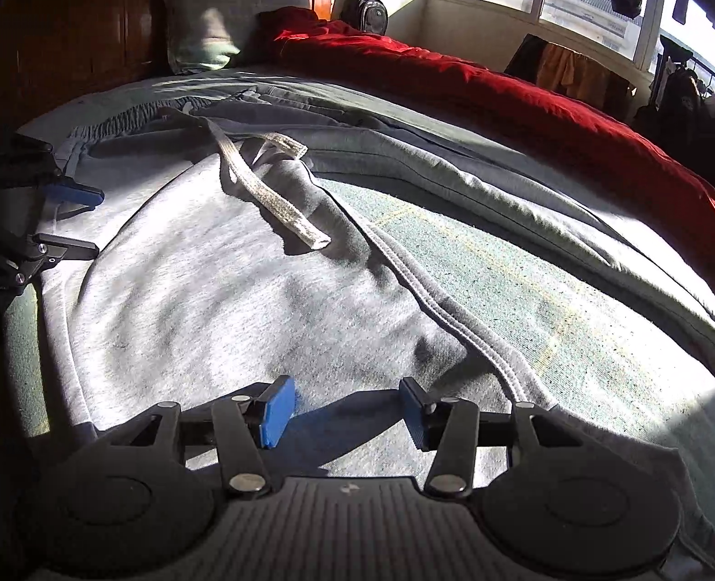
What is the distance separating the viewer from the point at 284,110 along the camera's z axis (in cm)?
42.8

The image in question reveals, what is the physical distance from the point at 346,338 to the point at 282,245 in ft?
0.28

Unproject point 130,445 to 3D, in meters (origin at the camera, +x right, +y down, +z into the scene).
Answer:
(-0.054, 0.036, 0.061)

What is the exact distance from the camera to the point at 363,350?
0.17m

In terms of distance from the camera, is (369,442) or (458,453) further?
(369,442)

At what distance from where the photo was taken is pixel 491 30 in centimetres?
167.3

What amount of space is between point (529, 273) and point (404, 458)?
185 mm

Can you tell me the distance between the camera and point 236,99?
1.509 feet

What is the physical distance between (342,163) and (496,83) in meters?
0.56

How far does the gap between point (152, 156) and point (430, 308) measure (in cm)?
33.3

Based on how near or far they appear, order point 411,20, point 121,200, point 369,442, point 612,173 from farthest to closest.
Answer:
1. point 411,20
2. point 612,173
3. point 121,200
4. point 369,442

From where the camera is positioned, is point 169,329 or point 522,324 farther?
point 522,324

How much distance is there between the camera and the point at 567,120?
539 millimetres

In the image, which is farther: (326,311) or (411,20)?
(411,20)

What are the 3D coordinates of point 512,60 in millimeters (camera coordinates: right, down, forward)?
(805, -1194, 1327)

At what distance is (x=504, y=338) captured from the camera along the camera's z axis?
193mm

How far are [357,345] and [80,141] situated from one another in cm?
45.3

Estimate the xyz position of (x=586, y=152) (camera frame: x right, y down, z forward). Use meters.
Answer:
(0.466, -0.286, 0.535)

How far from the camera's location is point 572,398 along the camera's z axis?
0.17 meters

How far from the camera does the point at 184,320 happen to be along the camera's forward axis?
0.550 feet

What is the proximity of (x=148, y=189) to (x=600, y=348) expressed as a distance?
0.39 m

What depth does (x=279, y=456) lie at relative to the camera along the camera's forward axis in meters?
0.13

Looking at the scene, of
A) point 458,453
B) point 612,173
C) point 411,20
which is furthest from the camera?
point 411,20
